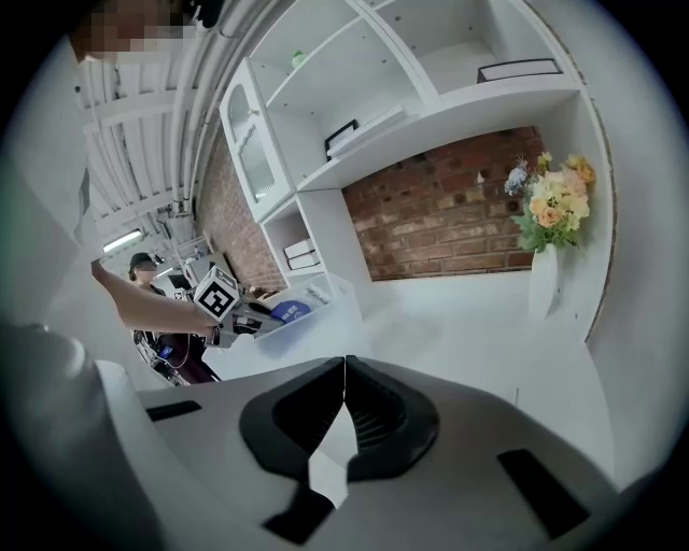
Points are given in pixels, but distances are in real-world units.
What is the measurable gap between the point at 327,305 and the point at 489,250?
57.7 centimetres

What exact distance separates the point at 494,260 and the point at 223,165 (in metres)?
2.143

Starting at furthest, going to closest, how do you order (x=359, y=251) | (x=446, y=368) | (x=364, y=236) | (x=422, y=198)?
(x=364, y=236)
(x=359, y=251)
(x=422, y=198)
(x=446, y=368)

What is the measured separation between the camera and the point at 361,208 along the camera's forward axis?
676 mm

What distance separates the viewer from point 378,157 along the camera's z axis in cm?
37.5

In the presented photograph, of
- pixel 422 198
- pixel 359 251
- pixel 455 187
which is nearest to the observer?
pixel 455 187

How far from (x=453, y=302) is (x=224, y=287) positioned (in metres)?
0.649

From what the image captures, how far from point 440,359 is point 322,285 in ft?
1.330

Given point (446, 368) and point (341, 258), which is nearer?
point (446, 368)

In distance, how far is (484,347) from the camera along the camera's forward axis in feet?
1.013

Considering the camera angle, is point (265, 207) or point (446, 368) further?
point (265, 207)

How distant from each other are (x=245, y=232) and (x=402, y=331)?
1.617m

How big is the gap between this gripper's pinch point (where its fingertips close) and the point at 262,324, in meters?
0.279

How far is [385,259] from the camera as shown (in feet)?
2.378

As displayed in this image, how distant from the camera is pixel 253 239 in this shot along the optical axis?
1.390 meters

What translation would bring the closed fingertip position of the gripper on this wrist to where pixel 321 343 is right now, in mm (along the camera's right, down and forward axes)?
(-42, 84, 213)

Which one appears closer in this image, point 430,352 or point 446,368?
point 446,368

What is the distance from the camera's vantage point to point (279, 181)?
1.429 feet

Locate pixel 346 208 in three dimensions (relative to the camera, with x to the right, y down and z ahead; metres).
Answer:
(0.003, -0.275, 0.619)

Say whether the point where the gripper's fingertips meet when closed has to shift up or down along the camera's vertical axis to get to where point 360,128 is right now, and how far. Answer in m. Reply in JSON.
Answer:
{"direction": "up", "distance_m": 0.337}

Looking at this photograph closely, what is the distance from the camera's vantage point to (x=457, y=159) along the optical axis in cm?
39.4

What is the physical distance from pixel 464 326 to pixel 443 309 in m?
0.108

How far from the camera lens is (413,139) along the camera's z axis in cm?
29.5

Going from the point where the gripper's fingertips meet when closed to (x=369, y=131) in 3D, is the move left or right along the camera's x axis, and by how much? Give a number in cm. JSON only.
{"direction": "right", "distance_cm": 5.3}

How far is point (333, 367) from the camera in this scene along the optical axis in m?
0.092

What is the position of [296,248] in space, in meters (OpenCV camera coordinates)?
(-0.191, -0.115, 0.621)

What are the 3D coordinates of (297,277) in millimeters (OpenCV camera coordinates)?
(-219, -1, 734)
